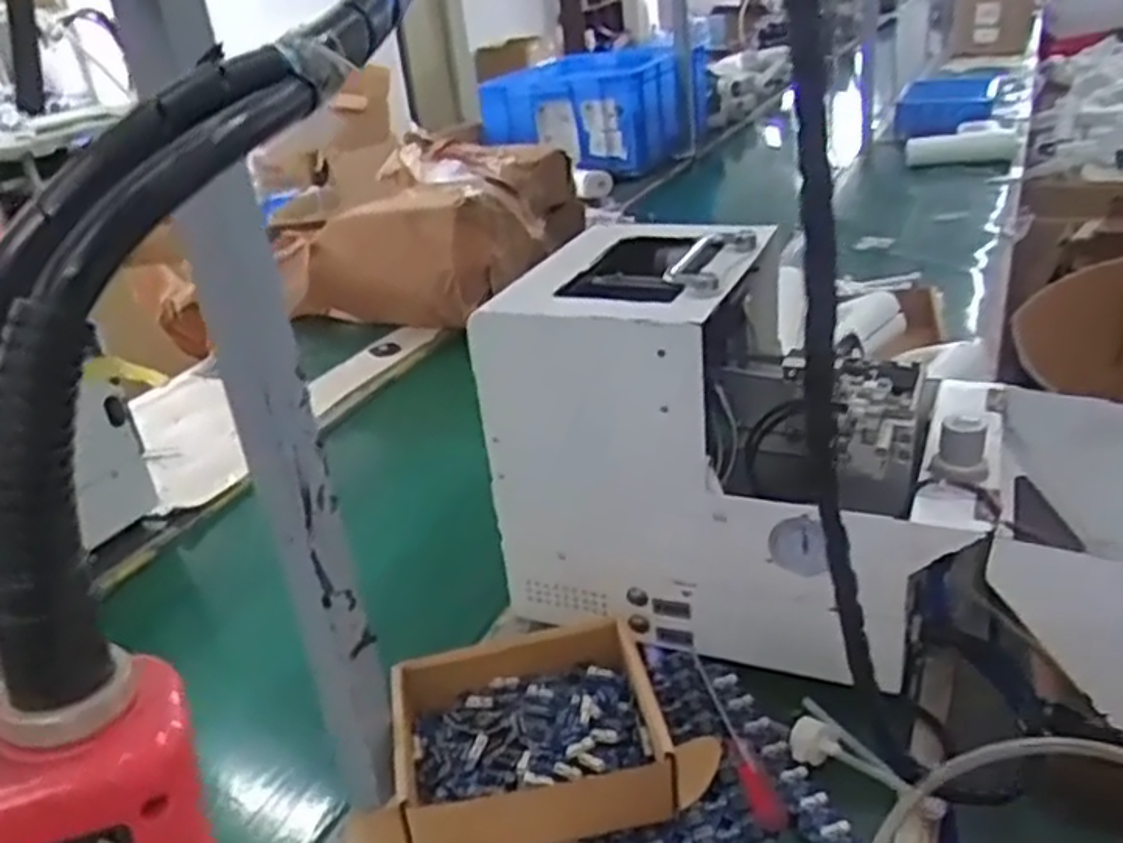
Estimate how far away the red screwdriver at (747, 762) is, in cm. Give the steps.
Edges: (694, 652), (766, 831)
Physical size parallel to the image plane ≈ 12.7 cm
Size in pixels = √((766 − 694)² + (831 − 652)²) = 193 px
Focal length ≈ 940 px
Depth = focal length × physical size ÷ size in pixels = 940 × 12.7 ÷ 193 = 61.9 cm
